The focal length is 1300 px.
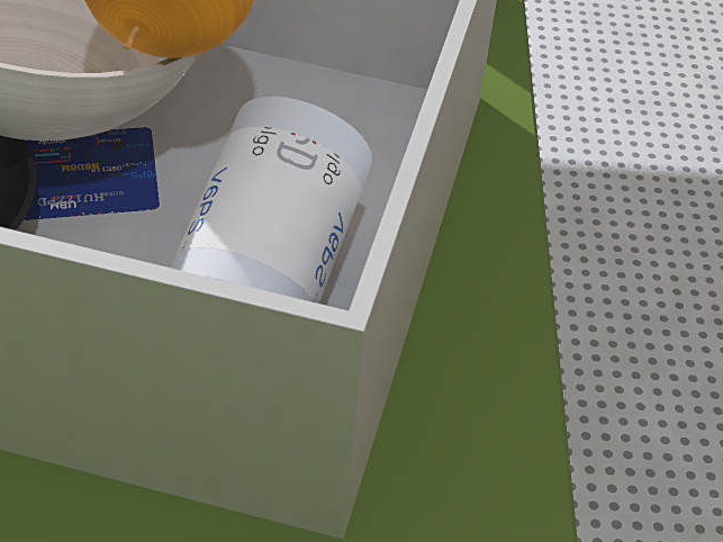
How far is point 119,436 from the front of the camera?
465 millimetres

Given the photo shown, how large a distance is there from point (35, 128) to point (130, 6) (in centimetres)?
6.9

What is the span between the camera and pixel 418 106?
0.635 metres

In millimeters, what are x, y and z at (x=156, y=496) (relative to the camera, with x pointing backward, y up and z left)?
(-483, -83, 76)

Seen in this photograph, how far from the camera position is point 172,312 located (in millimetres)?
404

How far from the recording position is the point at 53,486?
0.484 m

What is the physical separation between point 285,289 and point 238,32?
210 millimetres

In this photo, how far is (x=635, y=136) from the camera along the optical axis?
163.9 cm

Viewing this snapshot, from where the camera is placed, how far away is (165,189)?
58.6 centimetres

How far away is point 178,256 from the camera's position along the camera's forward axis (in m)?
0.497

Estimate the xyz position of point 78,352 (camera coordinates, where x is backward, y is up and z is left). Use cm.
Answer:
(-43.3, -2.7, 9.4)

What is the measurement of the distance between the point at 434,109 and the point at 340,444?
0.121 meters

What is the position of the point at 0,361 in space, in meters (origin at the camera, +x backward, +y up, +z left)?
(-0.449, -0.031, 0.124)

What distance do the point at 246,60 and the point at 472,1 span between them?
0.181m

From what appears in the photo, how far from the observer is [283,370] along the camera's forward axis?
41.1cm

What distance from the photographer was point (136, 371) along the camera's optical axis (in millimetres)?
433
